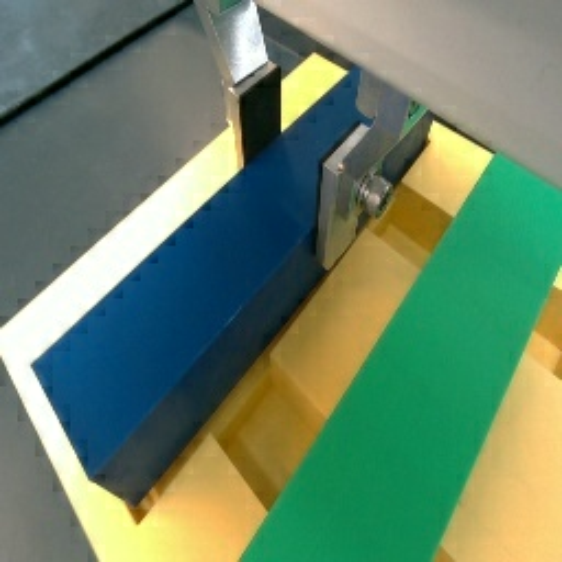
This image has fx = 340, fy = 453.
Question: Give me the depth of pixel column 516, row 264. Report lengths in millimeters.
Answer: 122 mm.

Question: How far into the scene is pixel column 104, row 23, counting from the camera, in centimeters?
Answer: 35.4 cm.

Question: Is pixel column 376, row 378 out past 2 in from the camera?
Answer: Yep.

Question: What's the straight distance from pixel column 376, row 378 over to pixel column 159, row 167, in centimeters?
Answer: 23.3 cm.

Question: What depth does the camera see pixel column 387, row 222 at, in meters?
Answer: 0.197 m.

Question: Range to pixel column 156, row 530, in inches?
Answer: 4.6 in.

